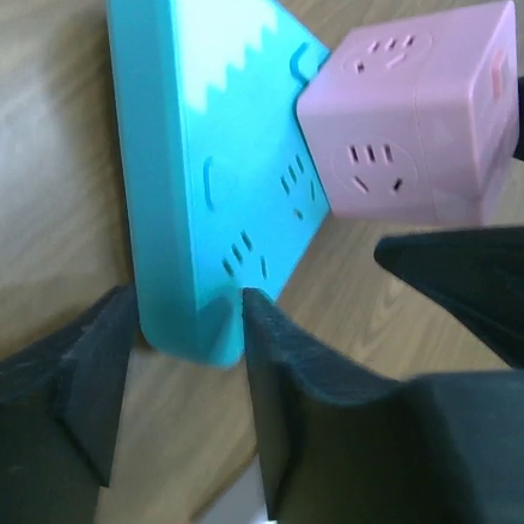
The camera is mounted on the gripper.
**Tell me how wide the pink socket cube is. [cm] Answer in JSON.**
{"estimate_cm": 7.9}

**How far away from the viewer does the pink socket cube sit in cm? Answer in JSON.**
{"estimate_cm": 14.6}

